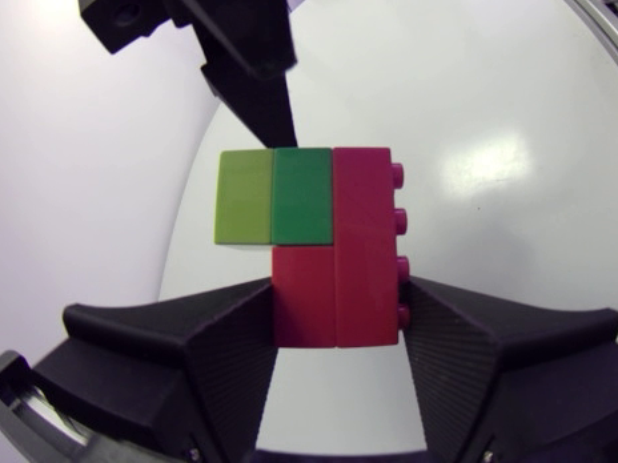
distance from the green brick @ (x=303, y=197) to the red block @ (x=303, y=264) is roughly 0.019m
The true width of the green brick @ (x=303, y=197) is 0.016m.
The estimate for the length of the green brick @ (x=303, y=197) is 0.027m.
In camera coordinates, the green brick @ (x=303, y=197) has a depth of 0.085m.
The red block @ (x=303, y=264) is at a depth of 0.081m.
